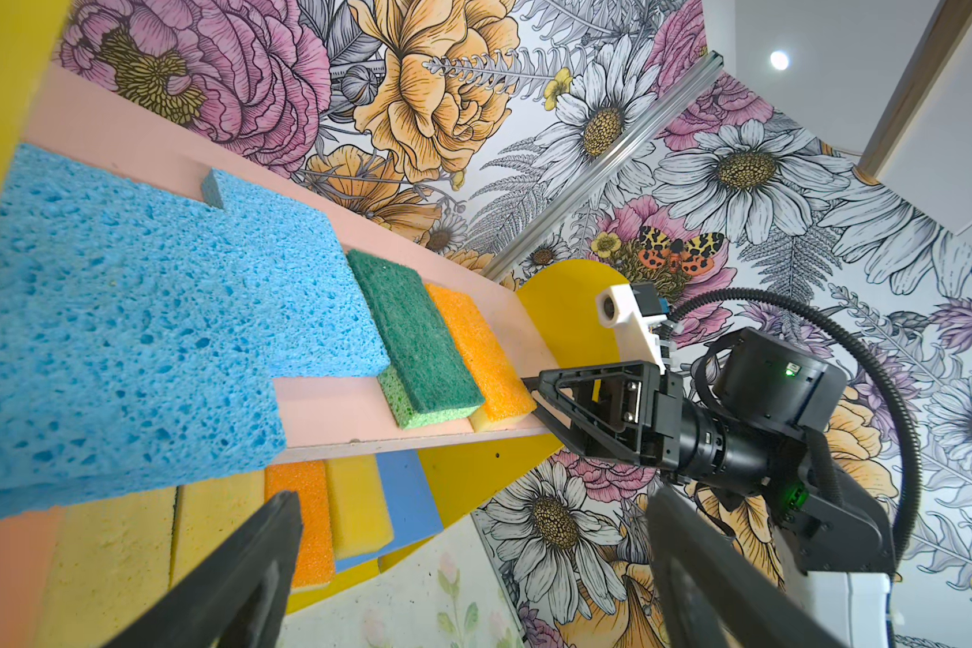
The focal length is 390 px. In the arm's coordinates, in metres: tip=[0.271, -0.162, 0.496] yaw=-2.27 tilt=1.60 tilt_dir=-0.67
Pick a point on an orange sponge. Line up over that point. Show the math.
Orange sponge: at (300, 476)
Spot straight below the gripper: (305, 642)
Offset right in the image ~ 0.049 m
Offset up in the image ~ 0.243 m
Image right, in the arm's axes = (cos(yaw), sin(yaw)) = (cos(-2.27), sin(-2.27)) = (-0.644, -0.765)
Image up, in the arm's axes = (-sin(yaw), cos(yaw)) = (0.765, -0.644)
Move = offset right * image right + offset up * image up = 0.049 * (-0.644, -0.765) + 0.243 * (0.765, -0.644) = (0.154, -0.194) m
Goal = tip + move = (0.271, -0.162) + (0.154, -0.194) = (0.425, -0.356) m
Distance to move = sqrt(0.154**2 + (-0.194)**2) = 0.248 m
Lined up before the move (within 0.02 m)? 0.248 >= 0.02, so no
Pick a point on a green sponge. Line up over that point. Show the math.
Green sponge: at (430, 390)
Spot straight below the gripper: (305, 642)
Offset right in the image ~ 0.023 m
Offset up in the image ~ 0.121 m
Image right, in the arm's axes = (cos(yaw), sin(yaw)) = (cos(-2.27), sin(-2.27)) = (-0.644, -0.765)
Image up, in the arm's axes = (-sin(yaw), cos(yaw)) = (0.765, -0.644)
Move = offset right * image right + offset up * image up = 0.023 * (-0.644, -0.765) + 0.121 * (0.765, -0.644) = (0.078, -0.096) m
Goal = tip + move = (0.271, -0.162) + (0.078, -0.096) = (0.349, -0.258) m
Distance to move = sqrt(0.078**2 + (-0.096)**2) = 0.124 m
Lined up before the move (within 0.02 m)? 0.124 >= 0.02, so no
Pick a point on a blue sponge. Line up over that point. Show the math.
Blue sponge: at (134, 315)
Spot straight below the gripper: (305, 642)
Offset right in the image ~ -0.098 m
Offset up in the image ~ 0.054 m
Image right, in the arm's axes = (cos(yaw), sin(yaw)) = (cos(-2.27), sin(-2.27)) = (-0.644, -0.765)
Image up, in the arm's axes = (-sin(yaw), cos(yaw)) = (0.765, -0.644)
Move = offset right * image right + offset up * image up = -0.098 * (-0.644, -0.765) + 0.054 * (0.765, -0.644) = (0.104, 0.040) m
Goal = tip + move = (0.271, -0.162) + (0.104, 0.040) = (0.375, -0.122) m
Distance to move = sqrt(0.104**2 + 0.040**2) = 0.111 m
Lined up before the move (within 0.02 m)? 0.111 >= 0.02, so no
